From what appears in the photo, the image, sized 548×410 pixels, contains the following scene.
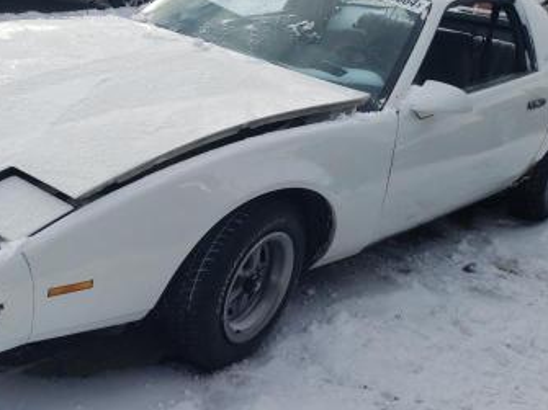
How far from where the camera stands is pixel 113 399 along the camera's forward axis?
108 inches

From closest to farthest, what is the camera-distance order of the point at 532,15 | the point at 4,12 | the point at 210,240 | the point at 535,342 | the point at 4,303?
the point at 4,303 < the point at 210,240 < the point at 535,342 < the point at 532,15 < the point at 4,12

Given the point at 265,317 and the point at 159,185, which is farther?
the point at 265,317

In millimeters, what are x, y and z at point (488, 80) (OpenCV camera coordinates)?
(1066, -624, 4123)

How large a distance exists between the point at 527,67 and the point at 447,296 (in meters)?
1.40

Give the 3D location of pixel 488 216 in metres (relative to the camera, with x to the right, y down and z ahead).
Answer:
(1.31, 0.07, 5.09)

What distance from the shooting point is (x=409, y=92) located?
347cm

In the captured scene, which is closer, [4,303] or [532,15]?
[4,303]

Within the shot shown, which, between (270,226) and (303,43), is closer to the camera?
(270,226)

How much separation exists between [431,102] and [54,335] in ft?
6.20

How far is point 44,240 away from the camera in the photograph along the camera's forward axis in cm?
226

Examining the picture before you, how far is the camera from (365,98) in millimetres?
3314

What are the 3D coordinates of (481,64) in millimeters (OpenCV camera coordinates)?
(1055, -721, 4205)

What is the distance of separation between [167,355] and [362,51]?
5.19ft

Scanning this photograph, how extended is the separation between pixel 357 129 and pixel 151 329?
1127mm

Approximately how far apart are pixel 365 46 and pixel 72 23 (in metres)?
1.42

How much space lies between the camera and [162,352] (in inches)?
121

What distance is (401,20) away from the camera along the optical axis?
12.1ft

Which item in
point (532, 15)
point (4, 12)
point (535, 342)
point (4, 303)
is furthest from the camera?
point (4, 12)

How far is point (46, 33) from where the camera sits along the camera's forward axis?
3.64 metres

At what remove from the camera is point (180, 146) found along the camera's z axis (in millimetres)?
2587

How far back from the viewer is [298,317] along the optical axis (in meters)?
3.49

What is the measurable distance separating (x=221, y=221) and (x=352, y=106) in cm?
83
